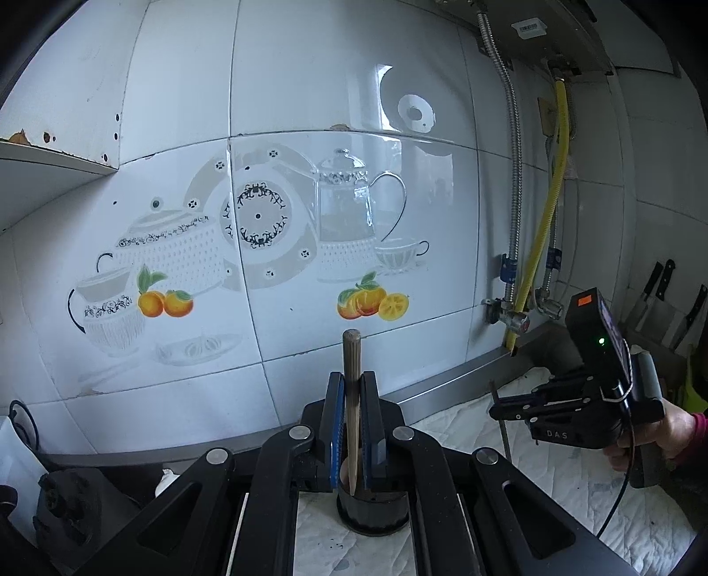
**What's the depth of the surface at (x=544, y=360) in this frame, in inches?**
I'd say 22.2 inches.

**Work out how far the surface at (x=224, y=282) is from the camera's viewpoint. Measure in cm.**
Roughly 25.6 centimetres.

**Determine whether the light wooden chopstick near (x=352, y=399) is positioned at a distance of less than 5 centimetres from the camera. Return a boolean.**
false

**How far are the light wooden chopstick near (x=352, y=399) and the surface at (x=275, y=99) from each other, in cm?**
Roughly 28.0 centimetres in a straight line.

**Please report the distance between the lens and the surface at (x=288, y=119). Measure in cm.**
I'd estimate 22.3 centimetres.

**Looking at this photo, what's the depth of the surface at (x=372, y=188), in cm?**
28.5 centimetres from the camera.

